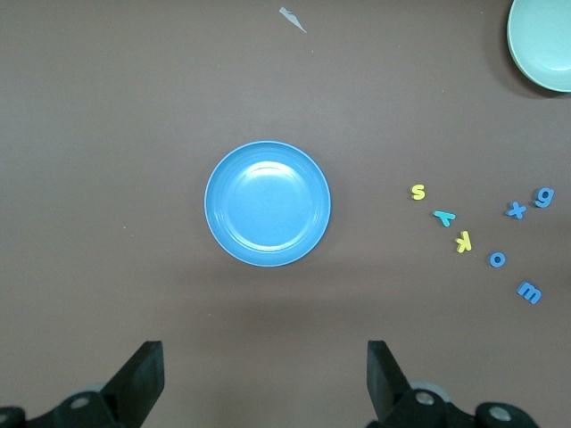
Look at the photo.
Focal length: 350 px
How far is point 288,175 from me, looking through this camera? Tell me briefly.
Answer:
Point 288,175 appears at a camera distance of 55.5 centimeters.
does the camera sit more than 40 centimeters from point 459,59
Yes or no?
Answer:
Yes.
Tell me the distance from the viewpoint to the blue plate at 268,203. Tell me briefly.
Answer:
Seen from the camera, the blue plate at 268,203 lies at a depth of 56.0 centimeters.
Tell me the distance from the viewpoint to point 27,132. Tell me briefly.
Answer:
Measured from the camera, point 27,132 is 55.8 centimeters away.
